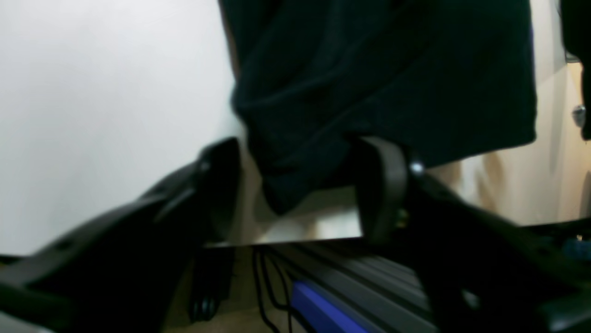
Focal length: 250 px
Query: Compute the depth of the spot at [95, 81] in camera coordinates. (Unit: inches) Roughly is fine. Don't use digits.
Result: four inches
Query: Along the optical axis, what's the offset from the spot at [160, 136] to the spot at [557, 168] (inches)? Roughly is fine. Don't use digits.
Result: fifteen inches
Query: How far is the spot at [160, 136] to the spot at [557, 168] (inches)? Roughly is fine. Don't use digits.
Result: twenty-seven inches
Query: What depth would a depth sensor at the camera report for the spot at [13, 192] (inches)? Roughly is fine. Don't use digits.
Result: three inches
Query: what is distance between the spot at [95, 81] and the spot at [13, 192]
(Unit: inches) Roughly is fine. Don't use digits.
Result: two inches
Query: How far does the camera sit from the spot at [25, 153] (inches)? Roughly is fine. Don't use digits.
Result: four inches
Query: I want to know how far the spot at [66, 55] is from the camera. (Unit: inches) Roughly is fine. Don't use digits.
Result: four inches
